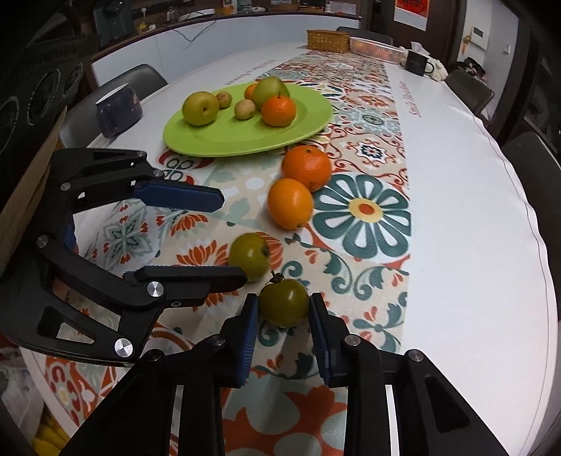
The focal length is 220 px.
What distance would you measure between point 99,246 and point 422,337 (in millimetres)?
290

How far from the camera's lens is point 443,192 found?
0.184 m

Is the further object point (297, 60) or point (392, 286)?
point (297, 60)

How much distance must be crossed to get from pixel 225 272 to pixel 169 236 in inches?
3.67

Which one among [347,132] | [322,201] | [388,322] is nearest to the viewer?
[388,322]

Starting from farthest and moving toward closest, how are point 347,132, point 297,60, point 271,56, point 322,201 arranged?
point 271,56 → point 297,60 → point 347,132 → point 322,201

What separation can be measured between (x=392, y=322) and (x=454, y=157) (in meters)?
0.270

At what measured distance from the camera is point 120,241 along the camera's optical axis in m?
0.161

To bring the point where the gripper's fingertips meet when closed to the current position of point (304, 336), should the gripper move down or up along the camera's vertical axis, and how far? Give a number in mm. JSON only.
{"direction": "down", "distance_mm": 21}

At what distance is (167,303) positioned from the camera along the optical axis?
79mm

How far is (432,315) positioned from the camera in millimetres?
123

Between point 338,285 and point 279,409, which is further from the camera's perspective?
point 338,285

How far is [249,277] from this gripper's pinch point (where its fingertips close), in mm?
27

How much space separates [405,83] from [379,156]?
1.520 feet

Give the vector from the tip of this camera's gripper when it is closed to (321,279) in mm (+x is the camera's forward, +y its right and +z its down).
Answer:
(12, 24, -11)

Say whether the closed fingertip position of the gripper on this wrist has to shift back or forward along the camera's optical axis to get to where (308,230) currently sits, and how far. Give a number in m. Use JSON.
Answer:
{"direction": "forward", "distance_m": 0.032}

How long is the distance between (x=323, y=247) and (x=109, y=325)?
18.2 cm

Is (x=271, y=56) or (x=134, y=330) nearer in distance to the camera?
(x=134, y=330)

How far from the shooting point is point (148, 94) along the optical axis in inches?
16.47

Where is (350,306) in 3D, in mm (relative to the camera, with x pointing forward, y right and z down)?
(131, 43, 42)

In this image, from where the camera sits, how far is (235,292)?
13.7 cm

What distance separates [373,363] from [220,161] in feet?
0.706

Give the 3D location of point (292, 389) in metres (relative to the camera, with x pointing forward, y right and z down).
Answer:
(0.105, 0.005, 0.086)

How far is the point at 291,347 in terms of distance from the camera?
0.391ft

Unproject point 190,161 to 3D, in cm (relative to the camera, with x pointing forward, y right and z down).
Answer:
(21.1, -10.2, -8.8)

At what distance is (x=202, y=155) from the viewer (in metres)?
0.183

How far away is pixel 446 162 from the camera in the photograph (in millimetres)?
213
